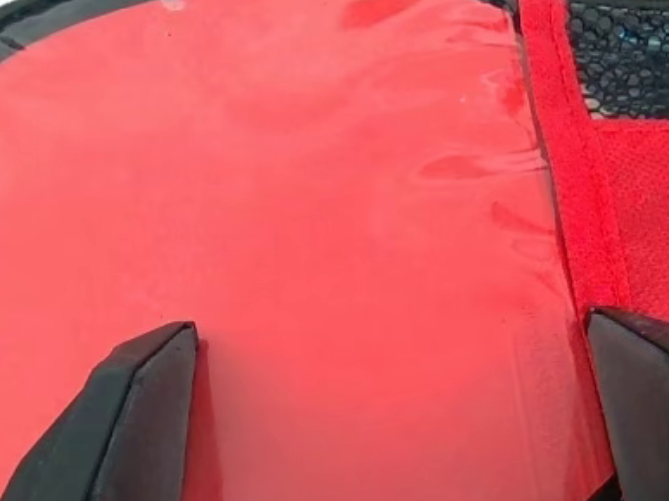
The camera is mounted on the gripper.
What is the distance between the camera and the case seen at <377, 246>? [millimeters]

Depth: 140 mm.

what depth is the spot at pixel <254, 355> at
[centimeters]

It's 12.8 cm away.

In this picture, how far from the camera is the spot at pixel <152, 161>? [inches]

The spot at pixel <152, 161> sits about 6.1 in away.

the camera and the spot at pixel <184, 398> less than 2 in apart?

No

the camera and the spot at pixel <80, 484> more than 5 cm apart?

Yes

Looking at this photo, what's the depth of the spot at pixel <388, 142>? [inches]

Depth: 6.1 in.

